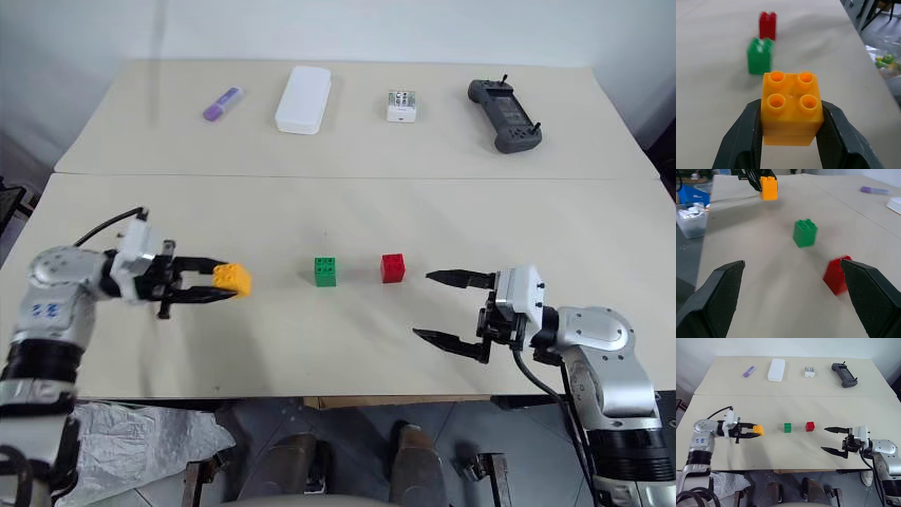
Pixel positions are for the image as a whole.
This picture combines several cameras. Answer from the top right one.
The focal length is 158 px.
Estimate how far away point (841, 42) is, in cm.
28.6
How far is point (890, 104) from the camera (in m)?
0.179
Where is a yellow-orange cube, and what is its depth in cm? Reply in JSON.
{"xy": [791, 108], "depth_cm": 8.1}
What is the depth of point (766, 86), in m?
0.090
